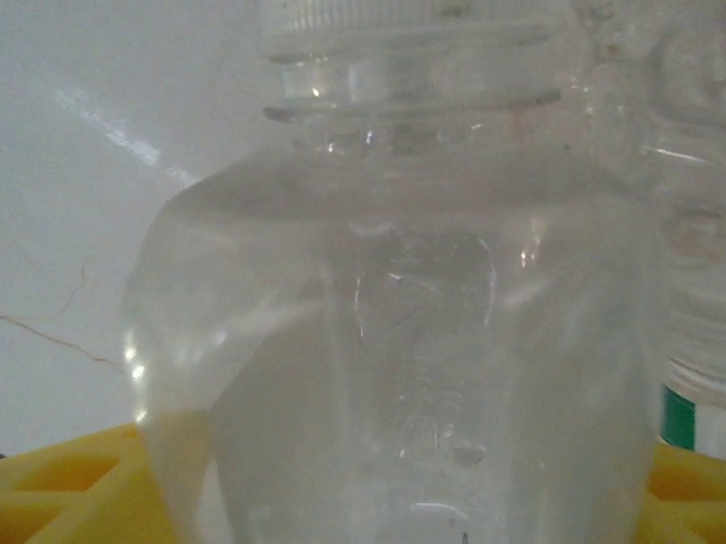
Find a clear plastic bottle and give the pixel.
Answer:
(398, 340)

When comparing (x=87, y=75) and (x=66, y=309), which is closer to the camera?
(x=87, y=75)

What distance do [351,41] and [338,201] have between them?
0.042m

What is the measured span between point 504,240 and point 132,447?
106 millimetres

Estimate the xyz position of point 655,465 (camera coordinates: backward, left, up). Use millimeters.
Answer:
(-71, -47, -31)

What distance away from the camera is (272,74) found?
0.106 metres

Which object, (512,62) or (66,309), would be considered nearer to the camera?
(512,62)

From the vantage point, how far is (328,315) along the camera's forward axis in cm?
14.1

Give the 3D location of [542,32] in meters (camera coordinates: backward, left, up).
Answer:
(-0.106, -0.044, 0.057)

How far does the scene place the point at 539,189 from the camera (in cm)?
12.4

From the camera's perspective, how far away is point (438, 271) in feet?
0.442

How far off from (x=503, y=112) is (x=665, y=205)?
51 mm

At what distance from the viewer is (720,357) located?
5.19 inches

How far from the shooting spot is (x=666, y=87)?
104 millimetres

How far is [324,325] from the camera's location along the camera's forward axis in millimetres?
140

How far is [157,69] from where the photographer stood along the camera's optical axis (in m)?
0.104

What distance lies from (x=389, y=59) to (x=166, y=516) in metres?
0.109

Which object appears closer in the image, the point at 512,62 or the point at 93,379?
the point at 512,62
